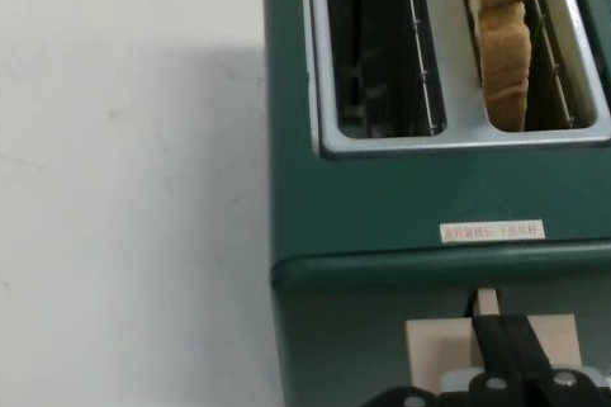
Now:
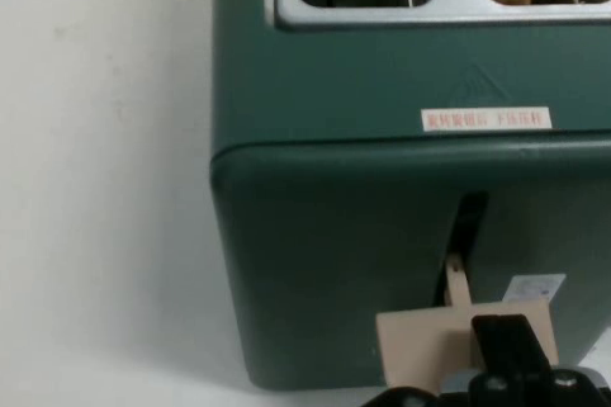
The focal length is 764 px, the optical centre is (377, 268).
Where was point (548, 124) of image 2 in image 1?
[541, 235]
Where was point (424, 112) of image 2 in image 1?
[441, 226]
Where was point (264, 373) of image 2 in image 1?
out of view
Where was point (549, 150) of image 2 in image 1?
[543, 255]
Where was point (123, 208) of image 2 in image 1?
[174, 274]
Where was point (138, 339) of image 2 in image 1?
[190, 392]
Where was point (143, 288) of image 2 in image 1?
[194, 346]
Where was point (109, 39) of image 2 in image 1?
[158, 120]
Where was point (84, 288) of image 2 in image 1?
[142, 347]
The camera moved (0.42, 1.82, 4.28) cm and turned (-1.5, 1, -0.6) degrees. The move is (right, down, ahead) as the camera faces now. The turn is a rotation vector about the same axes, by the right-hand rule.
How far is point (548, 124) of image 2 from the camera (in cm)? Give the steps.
Same point in image 1: (541, 235)
Lens distortion: small
With the camera's turn undone = (541, 235) rotated by (1.5, -1, 0.6) degrees = (528, 217)
Parallax in y = 217 - 124 = 93 px
Pixels from centre = 217 - 268 = -51 px
Depth = (focal length * move down - pixels from centre * move ahead) / parallax = (764 * 1.82 - (-51) * 4.28) / 93 = (1390.48 - (-218.28)) / 93 = 1608.76 / 93 = 17.3 cm
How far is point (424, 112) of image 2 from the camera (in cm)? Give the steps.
Same point in image 1: (441, 226)
Lens distortion: small
With the camera's turn undone = (441, 226) rotated by (1.5, -1, 0.6) degrees = (428, 207)
Parallax in y = 207 - 112 = 95 px
Pixels from centre = 207 - 268 = -61 px
Depth = (focal length * move down - pixels from centre * move ahead) / parallax = (764 * 1.82 - (-61) * 4.28) / 95 = (1390.48 - (-261.08)) / 95 = 1651.56 / 95 = 17.4 cm
